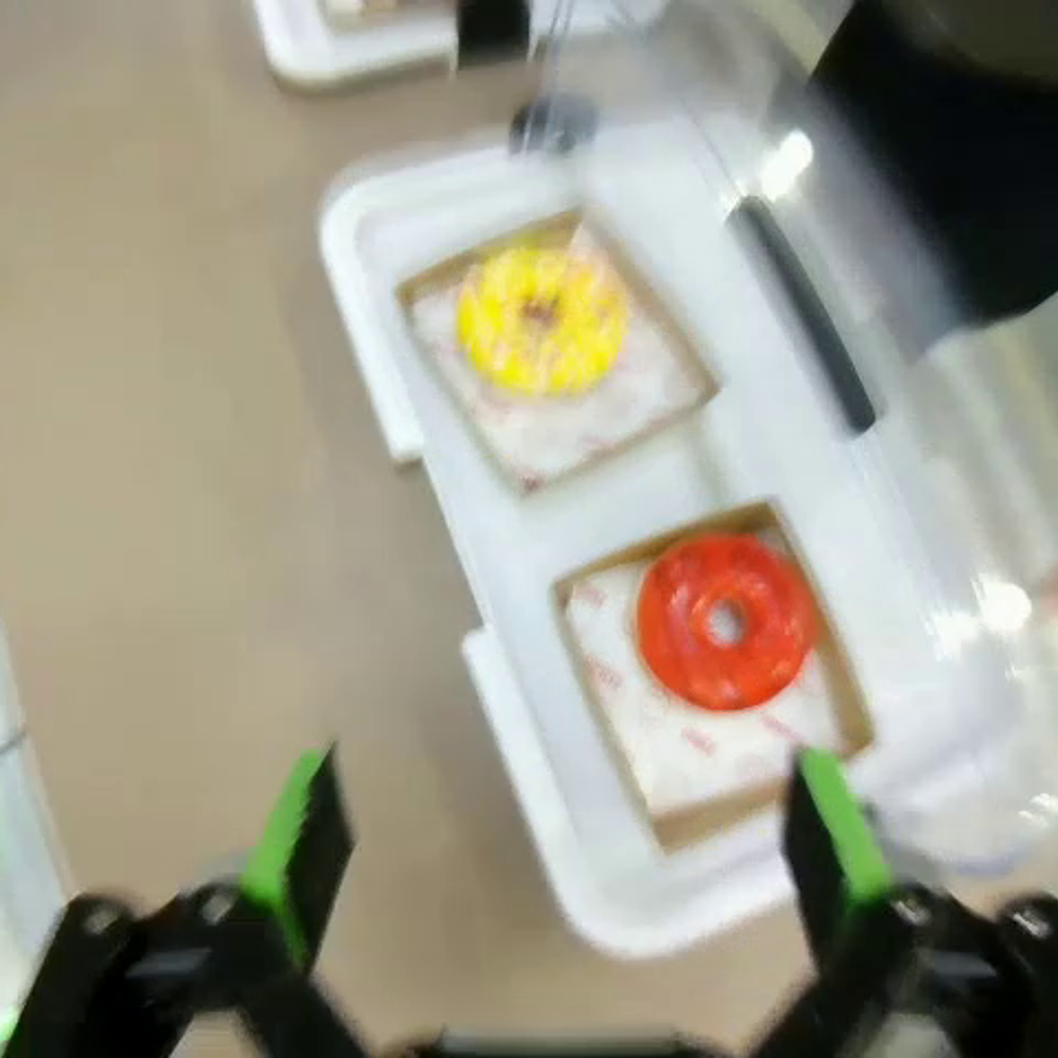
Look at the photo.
> A tight bounding box around the red-glazed donut at (726, 673) must grow to also include the yellow donut at (538, 309). Which side edge has to be pushed outward, the right or left one?
left
> From the viewpoint of someone standing in front of the camera but facing away from the lens, on which side, right or left, does the red-glazed donut at (726, 673) sit relative to the yellow donut at (538, 309)?
right
